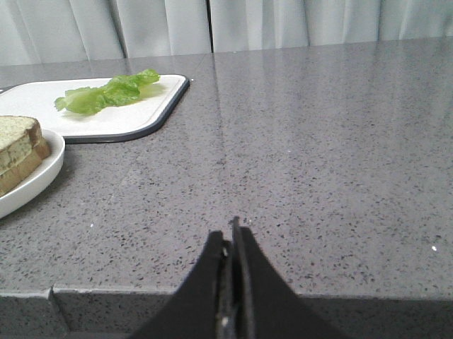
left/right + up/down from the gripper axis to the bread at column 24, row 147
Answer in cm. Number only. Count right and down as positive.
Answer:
[-18.2, 2.8]
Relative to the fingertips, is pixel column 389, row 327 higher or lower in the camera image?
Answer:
lower
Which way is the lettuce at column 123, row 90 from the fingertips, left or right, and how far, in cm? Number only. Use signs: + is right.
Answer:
-14.2
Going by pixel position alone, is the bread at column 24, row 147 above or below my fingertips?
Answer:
above
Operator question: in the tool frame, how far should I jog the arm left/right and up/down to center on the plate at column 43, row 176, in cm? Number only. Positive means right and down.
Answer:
[-15.2, 4.1]
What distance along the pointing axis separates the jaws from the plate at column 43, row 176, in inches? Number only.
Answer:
6.5
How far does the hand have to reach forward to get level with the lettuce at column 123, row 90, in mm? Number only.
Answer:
377
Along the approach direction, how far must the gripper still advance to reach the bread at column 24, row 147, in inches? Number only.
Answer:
7.8
